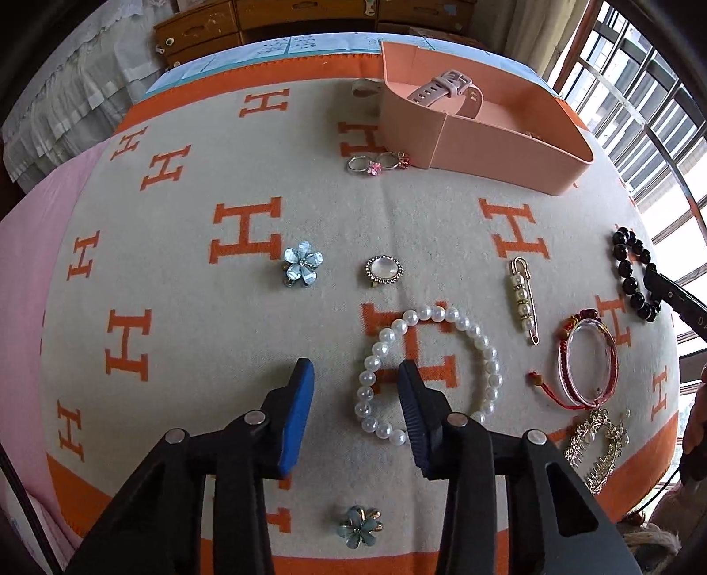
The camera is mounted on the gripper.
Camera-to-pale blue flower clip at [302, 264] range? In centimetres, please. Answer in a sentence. I'd say 13.0 centimetres.
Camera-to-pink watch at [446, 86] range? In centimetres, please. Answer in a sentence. I'd say 12.1 centimetres.
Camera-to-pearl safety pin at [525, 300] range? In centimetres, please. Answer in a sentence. I'd say 13.2 centimetres.
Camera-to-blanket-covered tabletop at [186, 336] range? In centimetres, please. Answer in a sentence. I'd say 13.0 centimetres.
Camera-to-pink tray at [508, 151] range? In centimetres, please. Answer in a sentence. I'd say 13.6 centimetres.
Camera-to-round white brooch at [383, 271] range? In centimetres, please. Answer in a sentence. I'd say 13.9 centimetres.
